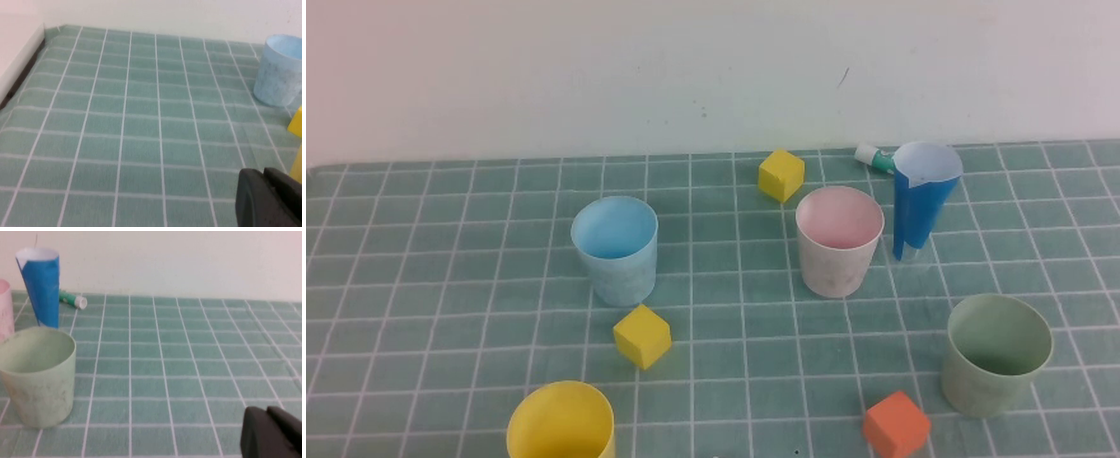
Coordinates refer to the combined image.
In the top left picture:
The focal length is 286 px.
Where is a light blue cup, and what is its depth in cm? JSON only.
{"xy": [282, 70], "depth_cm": 38.3}
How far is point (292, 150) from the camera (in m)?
0.360
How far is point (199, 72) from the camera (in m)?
0.483
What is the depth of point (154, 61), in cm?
49.3
